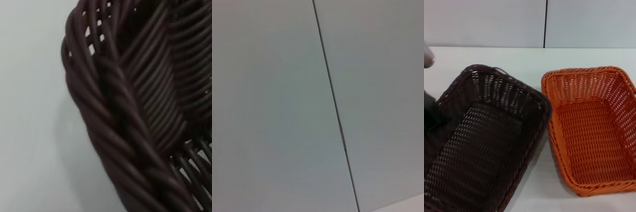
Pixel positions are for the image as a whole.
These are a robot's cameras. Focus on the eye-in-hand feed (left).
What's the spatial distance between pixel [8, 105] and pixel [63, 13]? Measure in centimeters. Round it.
8 cm
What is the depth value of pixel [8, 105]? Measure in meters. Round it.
0.42 m
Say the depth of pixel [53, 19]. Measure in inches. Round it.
17 in
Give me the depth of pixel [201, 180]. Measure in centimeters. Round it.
39 cm
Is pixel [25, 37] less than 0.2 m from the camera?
nope
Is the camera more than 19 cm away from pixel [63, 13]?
yep
